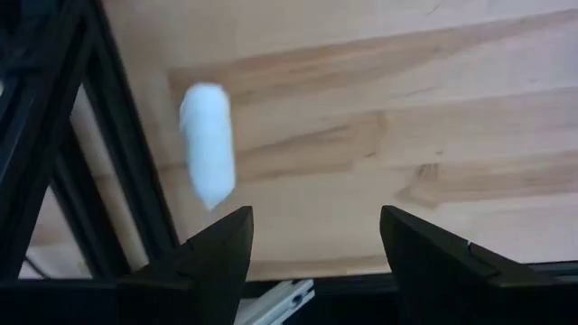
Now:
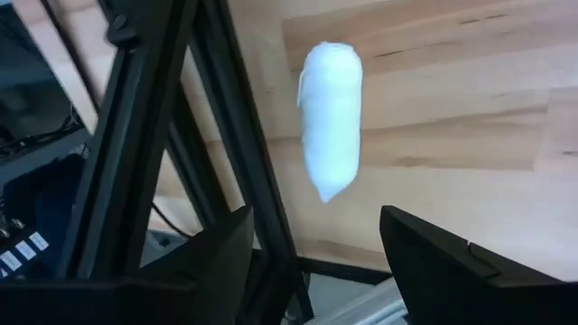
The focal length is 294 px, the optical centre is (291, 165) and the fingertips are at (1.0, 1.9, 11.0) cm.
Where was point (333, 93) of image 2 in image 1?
[207, 117]
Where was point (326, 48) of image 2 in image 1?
[199, 85]
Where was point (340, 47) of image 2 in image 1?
[210, 85]
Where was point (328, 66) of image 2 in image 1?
[201, 98]
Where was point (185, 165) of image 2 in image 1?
[72, 201]
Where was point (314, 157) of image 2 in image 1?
[197, 171]
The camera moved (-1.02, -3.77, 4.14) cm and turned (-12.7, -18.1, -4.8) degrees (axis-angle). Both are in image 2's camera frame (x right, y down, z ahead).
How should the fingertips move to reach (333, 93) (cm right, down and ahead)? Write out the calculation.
In image 1: (207, 117)
Lens distortion: small
Corrected for the turn = (207, 117) rotated by (12.7, 18.1, 4.8) degrees = (307, 46)
Disparity in y = 46 - 93 = -47 px
Pixels from centre = 46 - 165 = -119 px
Depth = (focal length * move down - pixels from centre * move ahead) / disparity = (294 * (-3.77) - (-119) * 4.14) / (-47) = (-1108.38 - (-492.66)) / (-47) = -615.72 / (-47) = 13.1 cm
Right of the camera = (x - centre x) * depth / focal length = (333 - 291) * 13.1 / 294 = 1.9 cm
Down from the camera = (y - centre y) * depth / focal length = (93 - 165) * 13.1 / 294 = -3.2 cm
Offset = (right, down, depth) - fingertips = (1.9, -3.2, 13.1) - (1.0, 1.9, 11.0) = (0.9, -5.1, 2.1) cm
Between the fingers? no
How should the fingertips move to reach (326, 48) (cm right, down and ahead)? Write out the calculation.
In image 1: (199, 85)
Lens distortion: small
Corrected for the turn = (199, 85) rotated by (12.7, 18.1, 4.8) degrees = (301, 10)
Disparity in y = 10 - 48 = -38 px
Pixels from centre = 10 - 165 = -155 px
Depth = (focal length * move down - pixels from centre * move ahead) / disparity = (294 * (-3.77) - (-155) * 4.14) / (-38) = (-1108.38 - (-641.7)) / (-38) = -466.68 / (-38) = 12.3 cm
Right of the camera = (x - centre x) * depth / focal length = (326 - 291) * 12.3 / 294 = 1.5 cm
Down from the camera = (y - centre y) * depth / focal length = (48 - 165) * 12.3 / 294 = -4.9 cm
Offset = (right, down, depth) - fingertips = (1.5, -4.9, 12.3) - (1.0, 1.9, 11.0) = (0.5, -6.8, 1.3) cm
Between the fingers? no
